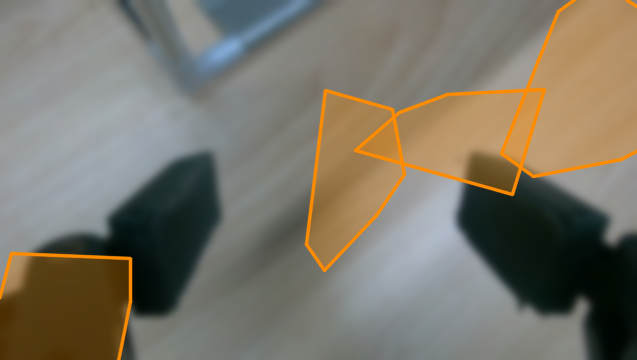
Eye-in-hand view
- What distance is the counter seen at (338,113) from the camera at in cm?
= 16.0
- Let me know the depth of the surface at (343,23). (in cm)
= 16.8
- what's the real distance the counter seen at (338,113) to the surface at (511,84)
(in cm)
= 9.7
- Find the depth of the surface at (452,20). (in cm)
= 17.6
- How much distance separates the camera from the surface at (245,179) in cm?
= 14.9
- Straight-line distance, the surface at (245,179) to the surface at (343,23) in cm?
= 9.5
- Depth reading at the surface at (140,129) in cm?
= 14.8
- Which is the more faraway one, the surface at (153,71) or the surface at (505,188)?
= surface at (153,71)
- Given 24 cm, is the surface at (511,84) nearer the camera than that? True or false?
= true
